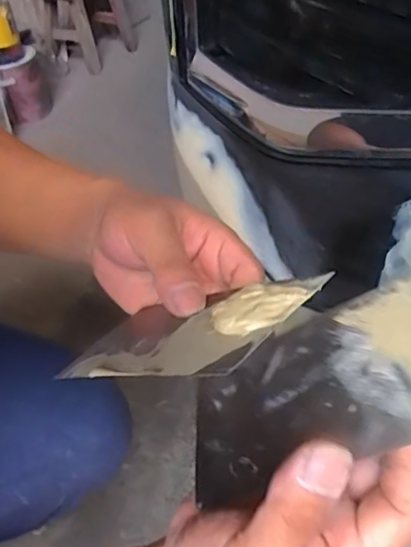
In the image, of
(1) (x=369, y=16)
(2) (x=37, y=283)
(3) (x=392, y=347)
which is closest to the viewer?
(3) (x=392, y=347)

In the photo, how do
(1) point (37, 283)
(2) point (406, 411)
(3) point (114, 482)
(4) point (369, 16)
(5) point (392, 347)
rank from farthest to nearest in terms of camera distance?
(1) point (37, 283)
(3) point (114, 482)
(4) point (369, 16)
(5) point (392, 347)
(2) point (406, 411)

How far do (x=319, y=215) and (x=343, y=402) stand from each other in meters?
0.16

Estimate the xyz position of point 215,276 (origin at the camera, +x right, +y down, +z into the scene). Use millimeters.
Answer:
(6, 2, 303)

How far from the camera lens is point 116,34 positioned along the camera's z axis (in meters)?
2.05

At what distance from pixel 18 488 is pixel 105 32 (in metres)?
1.99

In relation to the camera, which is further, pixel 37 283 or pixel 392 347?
pixel 37 283

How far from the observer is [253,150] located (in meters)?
0.42

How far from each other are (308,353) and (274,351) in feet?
0.07

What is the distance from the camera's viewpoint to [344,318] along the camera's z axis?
242 mm

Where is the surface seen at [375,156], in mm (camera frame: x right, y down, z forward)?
(104, -72, 326)

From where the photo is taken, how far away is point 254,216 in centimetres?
39.5

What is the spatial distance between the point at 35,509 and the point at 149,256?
0.24 meters

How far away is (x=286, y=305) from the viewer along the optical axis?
0.22m

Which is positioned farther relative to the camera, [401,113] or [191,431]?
[191,431]

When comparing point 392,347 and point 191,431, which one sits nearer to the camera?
point 392,347

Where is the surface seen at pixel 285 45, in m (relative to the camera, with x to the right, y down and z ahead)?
(0.056, -0.158, 0.377)

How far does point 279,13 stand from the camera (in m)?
0.37

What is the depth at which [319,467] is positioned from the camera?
18.8cm

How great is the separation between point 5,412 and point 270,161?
27.3 cm

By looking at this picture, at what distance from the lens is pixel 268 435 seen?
0.23 meters

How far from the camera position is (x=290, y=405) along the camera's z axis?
0.770 ft

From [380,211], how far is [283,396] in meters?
0.14
